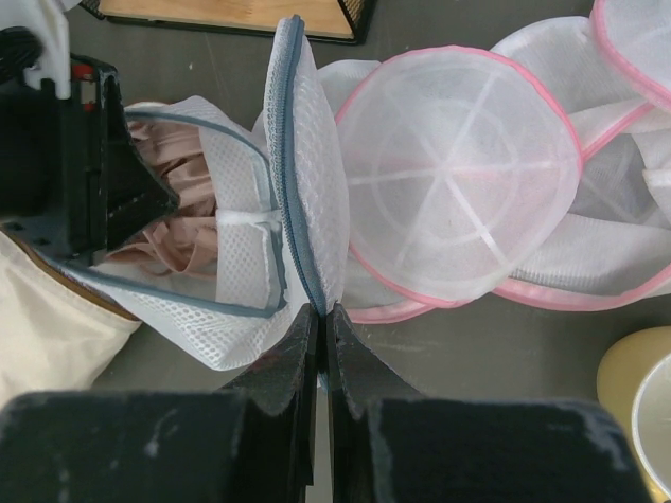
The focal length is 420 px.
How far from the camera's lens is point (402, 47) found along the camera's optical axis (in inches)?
12.97

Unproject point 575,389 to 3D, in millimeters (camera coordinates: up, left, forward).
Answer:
(-91, -158, 271)

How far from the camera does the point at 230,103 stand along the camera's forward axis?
38.0cm

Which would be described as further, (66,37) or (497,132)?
(497,132)

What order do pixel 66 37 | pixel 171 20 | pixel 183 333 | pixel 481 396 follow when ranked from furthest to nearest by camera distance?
pixel 171 20
pixel 481 396
pixel 183 333
pixel 66 37

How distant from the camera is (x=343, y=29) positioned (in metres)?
0.332

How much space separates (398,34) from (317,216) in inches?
10.39

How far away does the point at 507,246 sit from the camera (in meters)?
0.249

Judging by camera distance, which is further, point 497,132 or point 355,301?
point 355,301

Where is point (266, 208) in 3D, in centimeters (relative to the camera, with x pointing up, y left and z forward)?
(2.6, 4.1, 25.0)

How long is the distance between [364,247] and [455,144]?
0.086m

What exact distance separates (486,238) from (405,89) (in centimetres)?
11.1

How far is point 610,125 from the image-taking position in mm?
244

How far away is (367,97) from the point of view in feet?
0.919

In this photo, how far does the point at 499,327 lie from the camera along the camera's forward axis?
0.946 feet

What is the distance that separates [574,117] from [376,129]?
123 millimetres

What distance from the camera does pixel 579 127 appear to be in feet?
0.834

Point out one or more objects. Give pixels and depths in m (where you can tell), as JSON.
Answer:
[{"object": "bra", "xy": [176, 178], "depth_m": 0.270}, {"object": "unzipped laundry bag", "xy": [314, 157]}]
